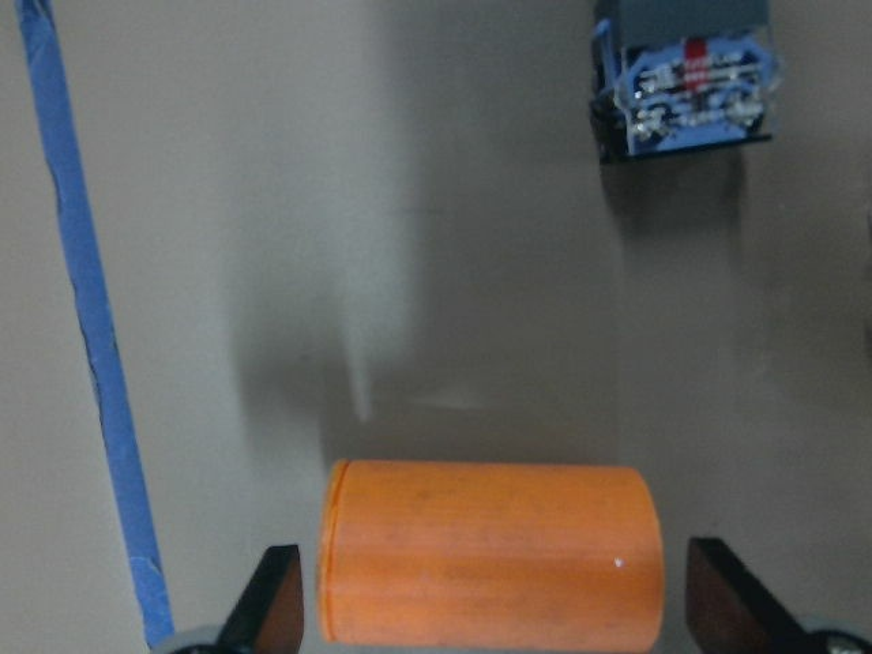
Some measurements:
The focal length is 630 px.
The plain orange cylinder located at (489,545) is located 1.5 centimeters from the end effector's fingertips.
